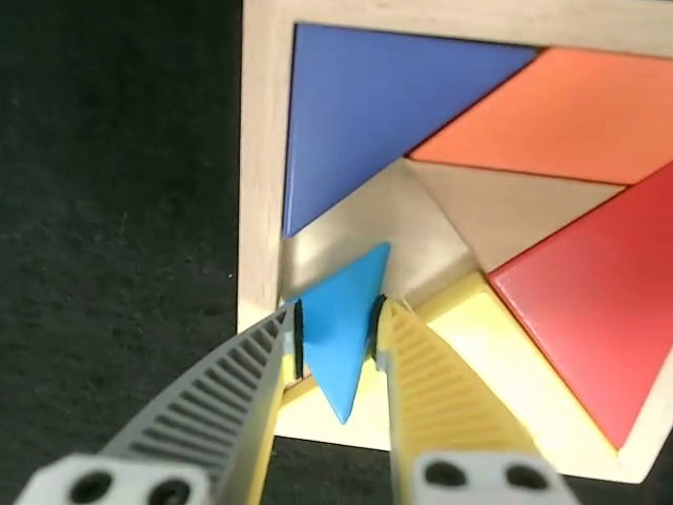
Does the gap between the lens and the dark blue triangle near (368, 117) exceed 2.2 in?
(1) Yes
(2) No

1

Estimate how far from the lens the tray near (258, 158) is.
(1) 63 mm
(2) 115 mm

2

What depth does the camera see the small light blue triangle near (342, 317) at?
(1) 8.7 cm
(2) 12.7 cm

2

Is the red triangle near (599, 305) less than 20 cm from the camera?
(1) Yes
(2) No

1

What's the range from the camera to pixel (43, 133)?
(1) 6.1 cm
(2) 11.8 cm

2

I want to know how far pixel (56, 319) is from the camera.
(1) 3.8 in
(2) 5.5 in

2

